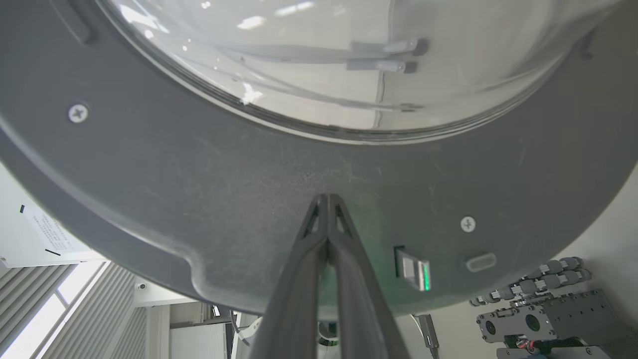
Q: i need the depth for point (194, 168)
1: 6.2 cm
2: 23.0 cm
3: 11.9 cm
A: 3
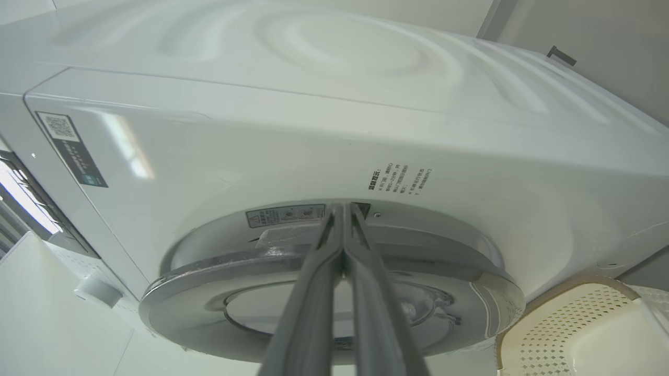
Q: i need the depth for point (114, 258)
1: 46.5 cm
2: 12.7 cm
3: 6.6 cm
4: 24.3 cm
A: 4
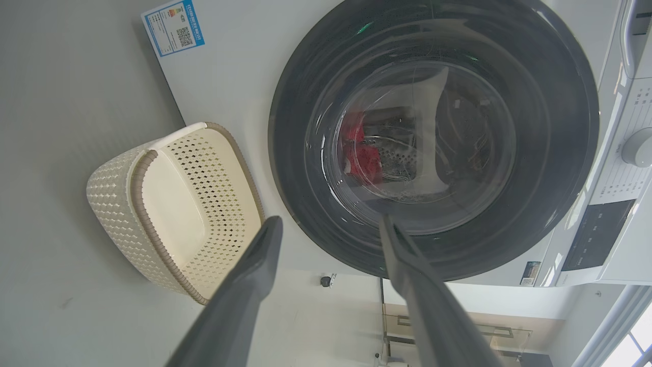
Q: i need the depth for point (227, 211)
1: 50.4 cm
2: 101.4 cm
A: 1
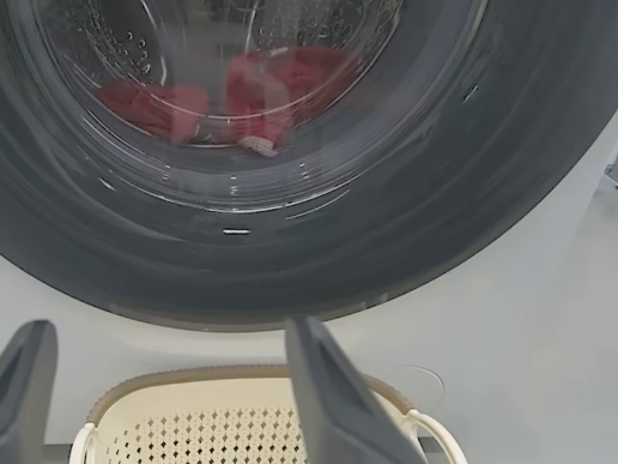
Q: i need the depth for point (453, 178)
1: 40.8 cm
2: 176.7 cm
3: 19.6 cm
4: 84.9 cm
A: 1
